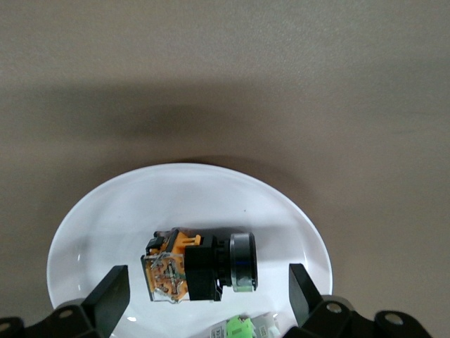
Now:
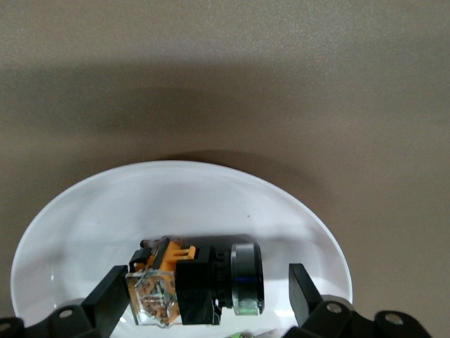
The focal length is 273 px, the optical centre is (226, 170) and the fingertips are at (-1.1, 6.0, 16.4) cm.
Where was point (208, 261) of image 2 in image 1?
[211, 246]
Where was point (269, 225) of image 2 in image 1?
[262, 218]
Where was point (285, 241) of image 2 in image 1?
[275, 231]
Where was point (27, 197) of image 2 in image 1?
[61, 195]
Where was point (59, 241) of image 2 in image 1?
[86, 231]
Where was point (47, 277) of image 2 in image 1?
[75, 260]
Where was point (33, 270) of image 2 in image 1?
[65, 254]
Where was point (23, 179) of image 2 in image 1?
[58, 179]
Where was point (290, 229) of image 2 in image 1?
[280, 221]
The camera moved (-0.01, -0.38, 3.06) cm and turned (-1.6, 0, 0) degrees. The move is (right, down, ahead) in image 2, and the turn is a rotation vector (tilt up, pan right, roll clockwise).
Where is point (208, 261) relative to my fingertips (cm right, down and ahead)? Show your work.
Same point in image 1: (211, 246)
Lens distortion: small
With the camera's turn undone = (211, 246) rotated by (1.6, 0, 0) degrees = (211, 238)
Shift in y = 238 - 261 = -23 px
Pixels from centre = 238 - 170 = 68 px
Depth = (focal length * move down - pixels from centre * move ahead) / shift = (273 * (-0.38) - 68 * 3.06) / (-23) = (-103.74 - 208.08) / (-23) = -311.82 / (-23) = 13.6 cm
Right of the camera = (x - centre x) * depth / focal length = (208 - 226) * 13.6 / 273 = -0.9 cm
Down from the camera = (y - centre y) * depth / focal length = (261 - 170) * 13.6 / 273 = 4.5 cm
From the fingertips = (right, down, depth) - fingertips = (-0.9, 4.5, 13.6) - (-1.1, 6.0, 16.4) = (0.2, -1.5, -2.8) cm
Between the fingers? maybe
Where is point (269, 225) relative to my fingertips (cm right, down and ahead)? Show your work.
Same point in image 1: (262, 218)
Lens distortion: small
With the camera's turn undone = (262, 218) rotated by (1.6, 0, 0) degrees = (262, 210)
Shift in y = 210 - 225 = -15 px
Pixels from centre = 210 - 170 = 40 px
Depth = (focal length * move down - pixels from centre * move ahead) / shift = (273 * (-0.38) - 40 * 3.06) / (-15) = (-103.74 - 122.4) / (-15) = -226.14 / (-15) = 15.1 cm
Right of the camera = (x - centre x) * depth / focal length = (269 - 226) * 15.1 / 273 = 2.4 cm
Down from the camera = (y - centre y) * depth / focal length = (225 - 170) * 15.1 / 273 = 3.0 cm
From the fingertips = (right, down, depth) - fingertips = (2.4, 3.0, 15.1) - (-1.1, 6.0, 16.4) = (3.5, -3.0, -1.3) cm
Between the fingers? no
